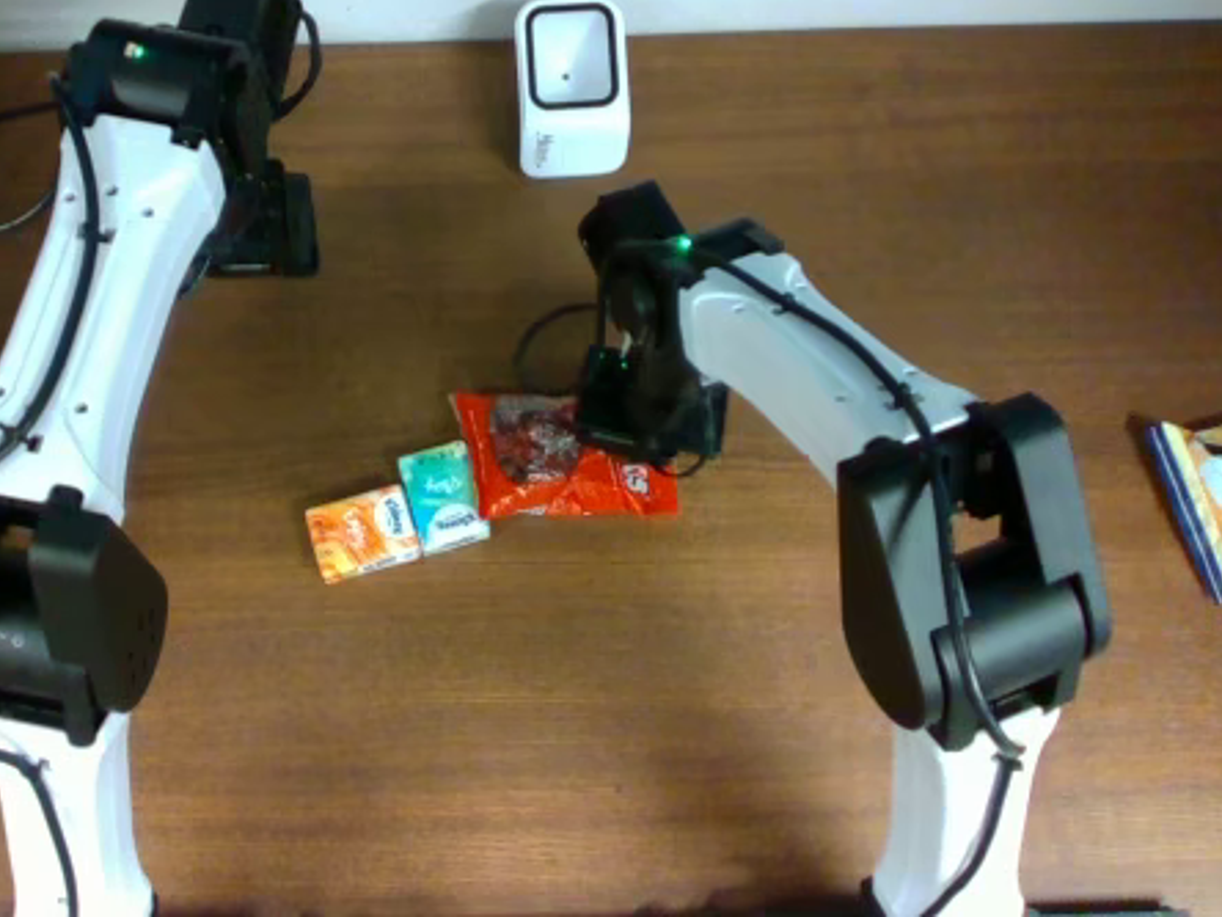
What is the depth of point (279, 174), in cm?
75.8
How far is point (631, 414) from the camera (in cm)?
83.1
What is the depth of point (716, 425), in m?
0.85
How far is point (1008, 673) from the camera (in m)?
0.52
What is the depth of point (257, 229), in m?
0.75
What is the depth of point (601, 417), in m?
0.85
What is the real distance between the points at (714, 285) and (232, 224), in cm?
26.3
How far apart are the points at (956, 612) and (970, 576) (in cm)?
2.7
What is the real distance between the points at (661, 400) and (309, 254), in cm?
24.1
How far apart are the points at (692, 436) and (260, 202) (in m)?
0.32
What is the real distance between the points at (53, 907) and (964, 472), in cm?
48.4
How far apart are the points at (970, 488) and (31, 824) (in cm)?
45.7
